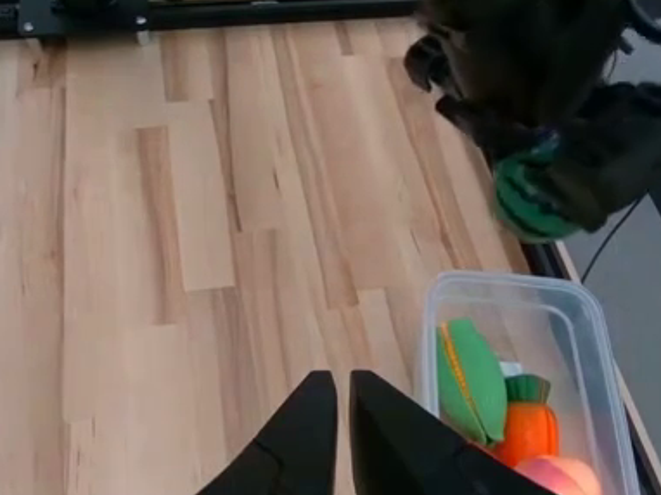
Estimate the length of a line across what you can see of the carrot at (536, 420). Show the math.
Actual size ≈ 3.4 cm
Edges: (506, 420), (556, 420)
Size in the image = 556 - 506 = 50 px
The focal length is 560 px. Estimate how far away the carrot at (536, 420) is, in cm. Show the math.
Depth = focal length * actual size / size in the image = 560 * 3.4 / 50 = 38.1 cm
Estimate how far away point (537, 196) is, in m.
0.30
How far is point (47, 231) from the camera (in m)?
0.47
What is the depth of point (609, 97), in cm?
24.4
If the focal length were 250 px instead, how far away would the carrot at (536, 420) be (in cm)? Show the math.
Depth = focal length * actual size / size in the image = 250 * 3.4 / 50 = 17.0 cm
